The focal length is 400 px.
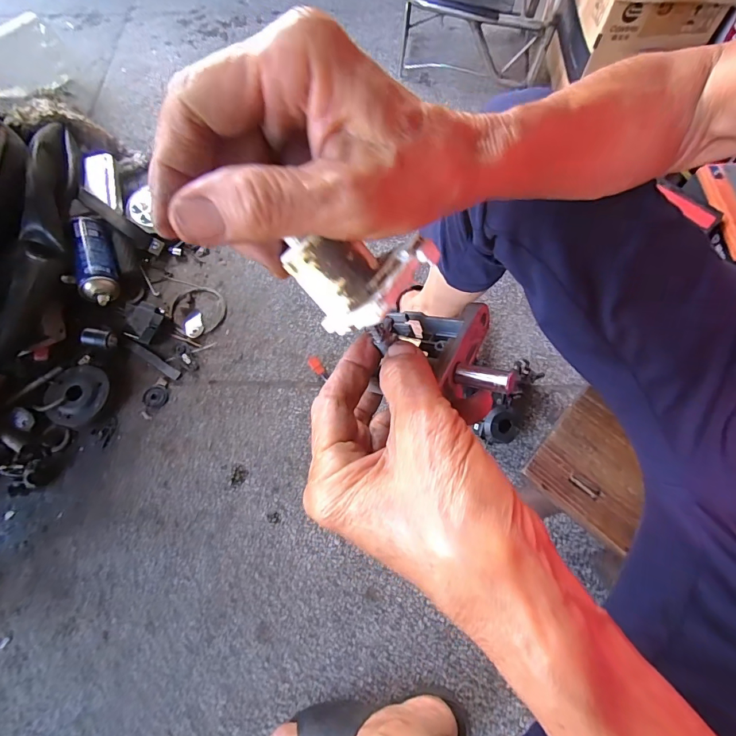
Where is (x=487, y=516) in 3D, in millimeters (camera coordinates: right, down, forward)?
(37, 46, 123)

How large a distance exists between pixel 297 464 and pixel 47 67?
1210mm

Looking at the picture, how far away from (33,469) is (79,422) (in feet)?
0.296

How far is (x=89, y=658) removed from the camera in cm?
54.6

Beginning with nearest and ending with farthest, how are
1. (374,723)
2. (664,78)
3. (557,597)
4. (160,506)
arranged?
(557,597)
(664,78)
(374,723)
(160,506)

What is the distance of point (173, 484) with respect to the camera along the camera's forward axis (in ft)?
2.057

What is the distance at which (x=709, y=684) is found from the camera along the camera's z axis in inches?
9.25

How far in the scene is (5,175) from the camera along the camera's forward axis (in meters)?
0.727

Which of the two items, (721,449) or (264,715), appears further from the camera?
(264,715)

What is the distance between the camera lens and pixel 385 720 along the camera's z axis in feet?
1.438

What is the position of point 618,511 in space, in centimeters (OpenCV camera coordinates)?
(27.2, 15.6, 43.1)

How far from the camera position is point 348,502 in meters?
0.145

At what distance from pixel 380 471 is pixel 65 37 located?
1669 mm

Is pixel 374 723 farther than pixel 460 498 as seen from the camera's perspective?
Yes

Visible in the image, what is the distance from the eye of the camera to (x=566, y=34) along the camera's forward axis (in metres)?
0.864

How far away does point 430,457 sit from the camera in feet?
0.439

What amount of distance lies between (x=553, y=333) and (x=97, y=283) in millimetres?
747

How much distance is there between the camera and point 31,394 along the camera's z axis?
0.666 meters

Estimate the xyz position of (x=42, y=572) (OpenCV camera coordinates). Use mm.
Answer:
(-484, 304, 591)

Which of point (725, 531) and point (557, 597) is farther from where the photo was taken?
point (725, 531)

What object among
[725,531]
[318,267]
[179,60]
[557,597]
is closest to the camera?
[557,597]

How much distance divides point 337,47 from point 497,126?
0.251 feet

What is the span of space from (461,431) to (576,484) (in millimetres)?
376
